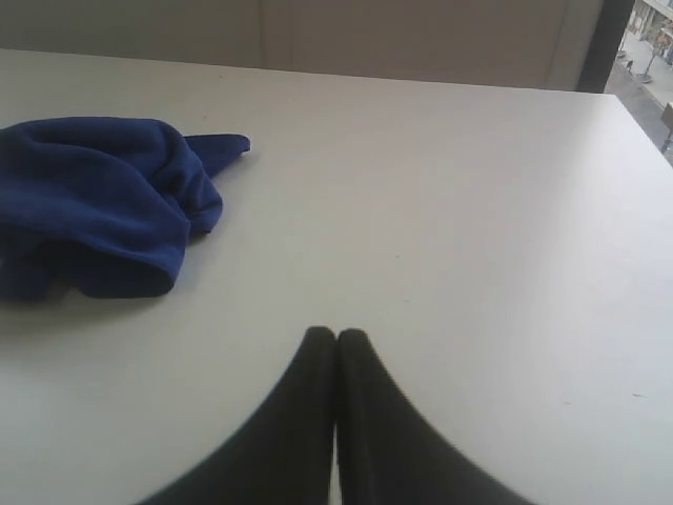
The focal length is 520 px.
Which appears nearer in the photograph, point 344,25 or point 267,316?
point 267,316

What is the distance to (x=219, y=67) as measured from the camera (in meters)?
0.747

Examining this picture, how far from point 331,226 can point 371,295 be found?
0.087 meters

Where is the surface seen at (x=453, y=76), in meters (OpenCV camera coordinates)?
(0.240, -0.311, 1.056)

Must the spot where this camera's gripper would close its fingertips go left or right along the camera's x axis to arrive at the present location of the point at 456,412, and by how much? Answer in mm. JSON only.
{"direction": "right", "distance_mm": 68}

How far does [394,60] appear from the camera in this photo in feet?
3.368

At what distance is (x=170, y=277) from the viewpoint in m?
0.353

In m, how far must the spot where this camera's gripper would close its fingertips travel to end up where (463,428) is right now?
0.191

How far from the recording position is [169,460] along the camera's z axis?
26.3cm

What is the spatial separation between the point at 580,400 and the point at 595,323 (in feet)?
0.226

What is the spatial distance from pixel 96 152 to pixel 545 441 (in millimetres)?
325

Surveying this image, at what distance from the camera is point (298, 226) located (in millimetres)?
430

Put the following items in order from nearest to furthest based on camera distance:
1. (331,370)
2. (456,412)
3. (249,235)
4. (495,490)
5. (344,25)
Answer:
(495,490) < (331,370) < (456,412) < (249,235) < (344,25)

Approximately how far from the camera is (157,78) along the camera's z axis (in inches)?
27.80

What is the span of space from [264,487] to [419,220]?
39.1 centimetres

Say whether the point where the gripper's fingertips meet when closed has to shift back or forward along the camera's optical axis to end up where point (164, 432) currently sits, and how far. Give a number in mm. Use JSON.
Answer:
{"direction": "forward", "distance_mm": 155}

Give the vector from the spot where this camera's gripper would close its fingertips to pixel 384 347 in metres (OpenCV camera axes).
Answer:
(0.031, 0.042, 0.206)

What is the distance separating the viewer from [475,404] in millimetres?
294

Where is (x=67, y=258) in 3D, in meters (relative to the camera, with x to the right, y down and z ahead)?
(-0.179, 0.019, 0.349)

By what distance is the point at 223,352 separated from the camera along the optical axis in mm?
320

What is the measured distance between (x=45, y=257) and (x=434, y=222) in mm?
293

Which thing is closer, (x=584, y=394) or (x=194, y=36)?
(x=584, y=394)

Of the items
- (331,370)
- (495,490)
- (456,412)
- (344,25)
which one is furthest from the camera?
(344,25)

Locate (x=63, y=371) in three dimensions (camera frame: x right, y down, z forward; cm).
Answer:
(-15.9, 8.3, 30.6)

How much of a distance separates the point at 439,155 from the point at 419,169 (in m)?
0.040

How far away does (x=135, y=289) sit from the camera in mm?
357
